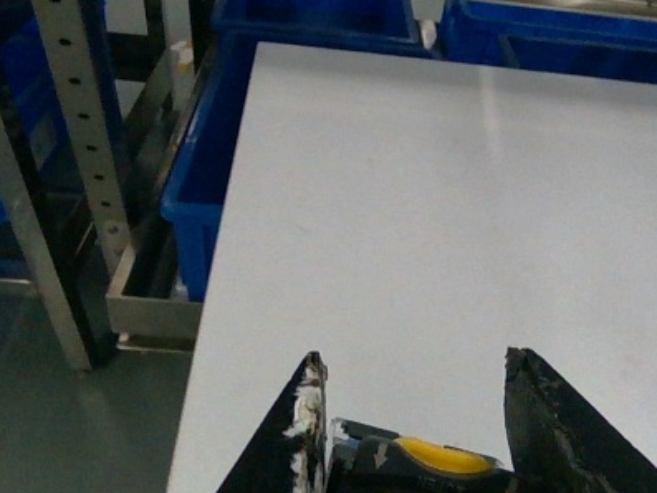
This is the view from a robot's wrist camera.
nearer the camera? the spot at (67, 265) or the spot at (573, 315)
Reply in plain English. Answer: That's the spot at (573, 315).
nearer the camera? the spot at (204, 2) or the spot at (302, 374)
Reply in plain English. Answer: That's the spot at (302, 374).
nearer the camera? the spot at (419, 303) or the spot at (389, 181)
Reply in plain English. Answer: That's the spot at (419, 303).
From where this photo was taken, how far away is the spot at (354, 81)? Reply in plain English. Answer: Looks like 53.3 centimetres.
what is distance between the spot at (204, 2) and the spot at (302, 374)
Reply in plain English. Answer: Straight line: 135.7 centimetres.
